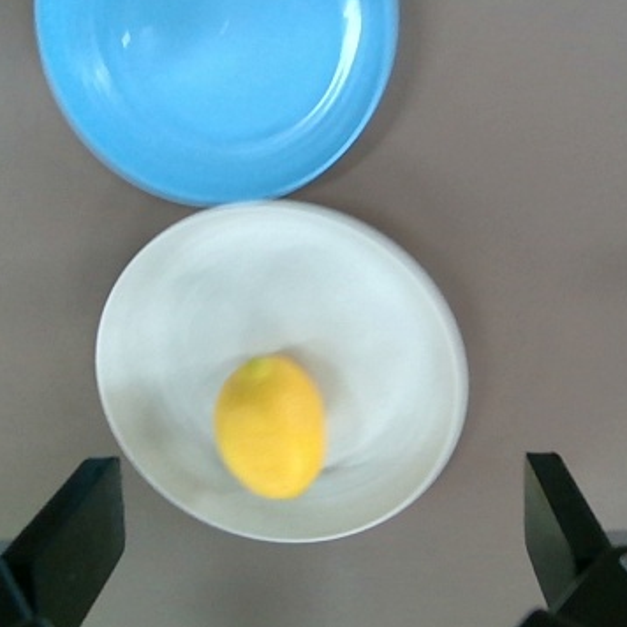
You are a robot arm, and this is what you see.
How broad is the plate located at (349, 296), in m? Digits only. 0.224
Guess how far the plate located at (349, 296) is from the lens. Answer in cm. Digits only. 41.8
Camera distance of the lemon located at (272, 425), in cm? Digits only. 39.3
